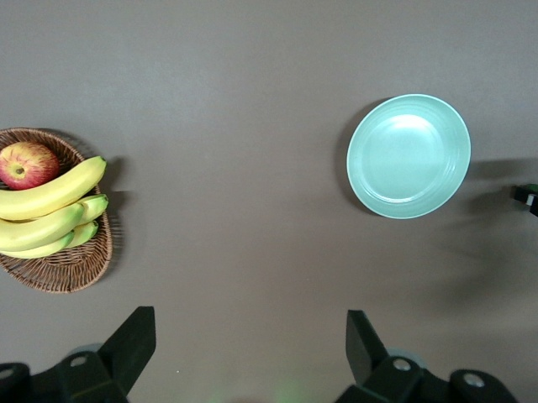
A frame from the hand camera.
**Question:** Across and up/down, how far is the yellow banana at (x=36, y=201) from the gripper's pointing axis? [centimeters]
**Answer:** left by 32.2 centimeters / up by 4.1 centimeters

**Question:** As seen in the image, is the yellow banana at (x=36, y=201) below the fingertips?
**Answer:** no

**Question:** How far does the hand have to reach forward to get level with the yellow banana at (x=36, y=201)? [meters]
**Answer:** 0.295 meters

